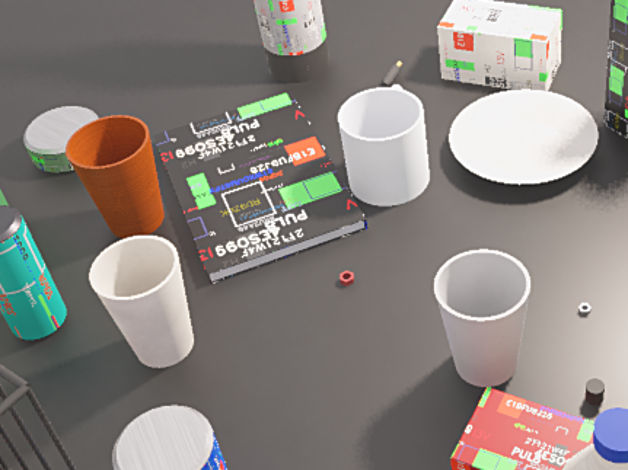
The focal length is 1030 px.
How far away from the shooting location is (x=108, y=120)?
3.512ft

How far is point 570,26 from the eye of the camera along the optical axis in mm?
1256

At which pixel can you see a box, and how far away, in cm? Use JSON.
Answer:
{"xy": [500, 44], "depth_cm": 114.5}

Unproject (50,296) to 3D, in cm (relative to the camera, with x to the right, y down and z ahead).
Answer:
(-24.4, 5.7, 99.2)

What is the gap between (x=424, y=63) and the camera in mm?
1244

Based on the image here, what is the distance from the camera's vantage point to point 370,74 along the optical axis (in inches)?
48.93

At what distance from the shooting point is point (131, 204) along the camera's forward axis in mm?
1057

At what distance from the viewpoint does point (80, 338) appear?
1006 millimetres

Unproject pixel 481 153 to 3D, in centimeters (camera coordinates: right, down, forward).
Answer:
(18.1, -8.8, 110.3)

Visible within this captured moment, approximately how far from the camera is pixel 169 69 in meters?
1.311

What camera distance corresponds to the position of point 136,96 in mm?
1278
